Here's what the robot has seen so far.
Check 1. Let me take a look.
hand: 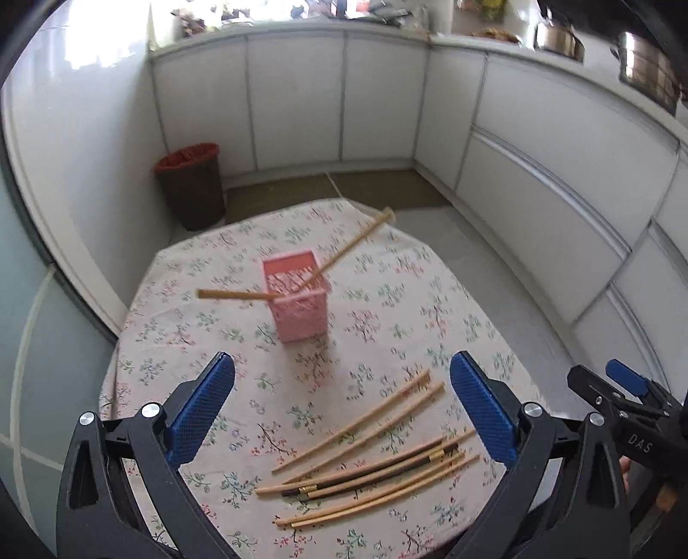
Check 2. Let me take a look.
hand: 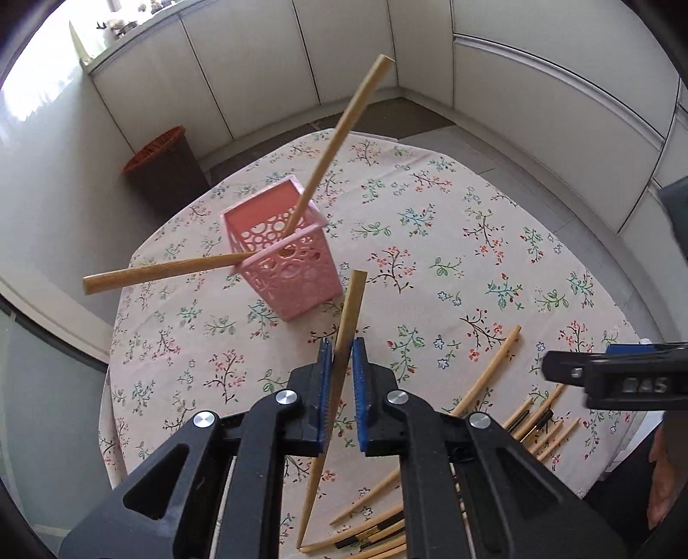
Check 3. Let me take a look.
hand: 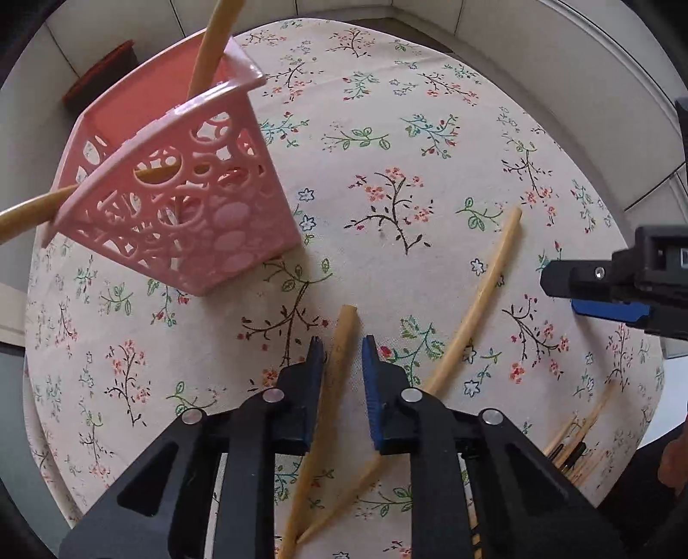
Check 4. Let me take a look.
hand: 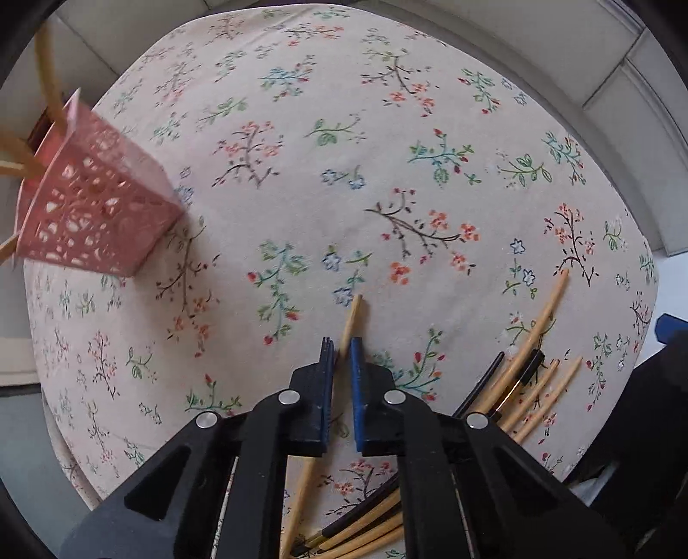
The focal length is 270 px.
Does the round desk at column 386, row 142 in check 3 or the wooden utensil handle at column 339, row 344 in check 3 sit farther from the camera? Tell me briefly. The round desk is more distant.
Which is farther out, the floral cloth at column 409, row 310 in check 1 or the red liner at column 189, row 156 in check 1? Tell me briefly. The more distant is the red liner.
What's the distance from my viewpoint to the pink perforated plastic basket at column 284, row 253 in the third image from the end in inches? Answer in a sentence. The camera is 7.4 inches from the pink perforated plastic basket at column 284, row 253 in the third image from the end.
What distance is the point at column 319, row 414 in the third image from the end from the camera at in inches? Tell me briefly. Maybe 2.8 inches.
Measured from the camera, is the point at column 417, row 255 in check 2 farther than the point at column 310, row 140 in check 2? No.
